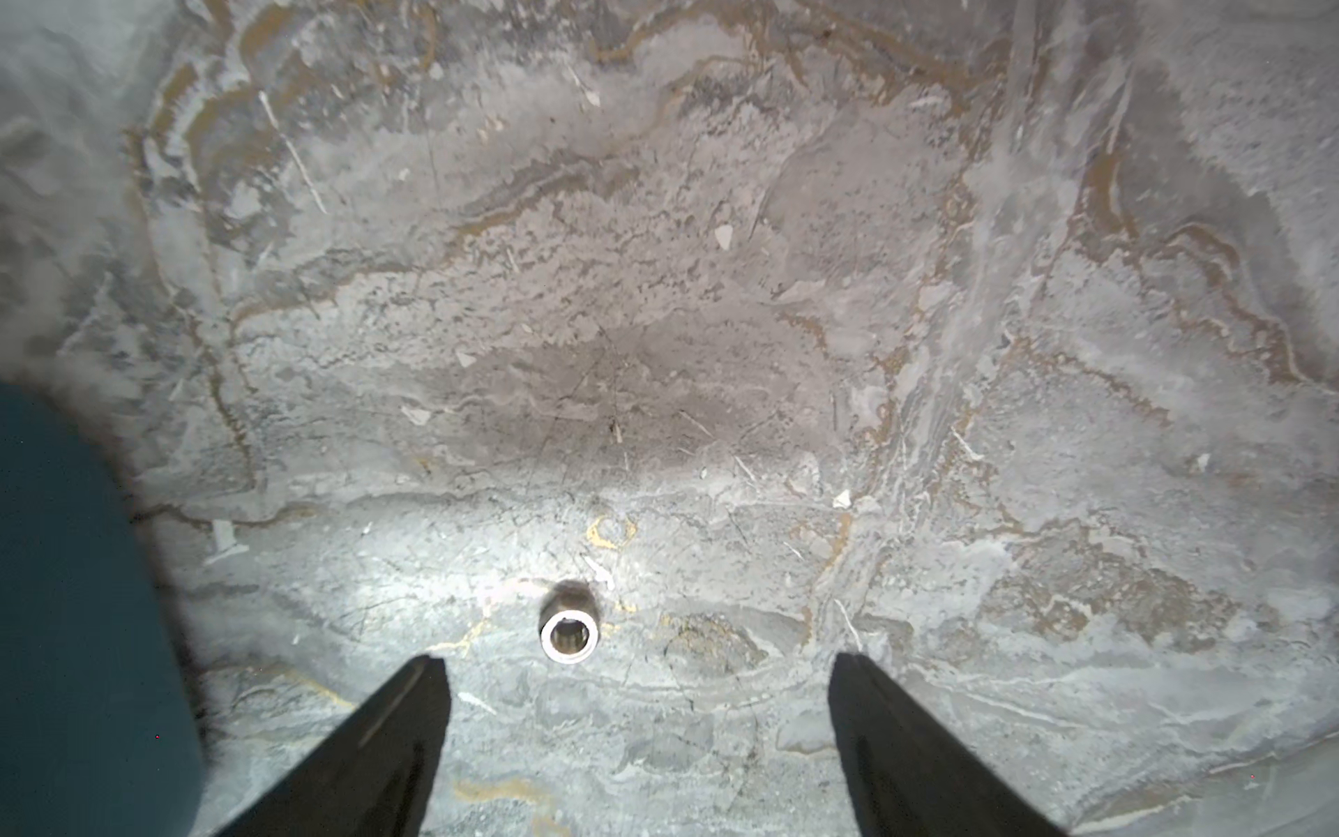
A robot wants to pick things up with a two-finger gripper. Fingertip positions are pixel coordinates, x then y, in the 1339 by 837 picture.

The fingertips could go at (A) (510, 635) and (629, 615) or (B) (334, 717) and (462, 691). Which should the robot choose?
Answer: A

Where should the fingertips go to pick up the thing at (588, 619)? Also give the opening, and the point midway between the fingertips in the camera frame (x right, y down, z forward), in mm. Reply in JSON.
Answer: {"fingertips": [[501, 633], [636, 622]], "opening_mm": 40, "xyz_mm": [-22, 61, 142]}

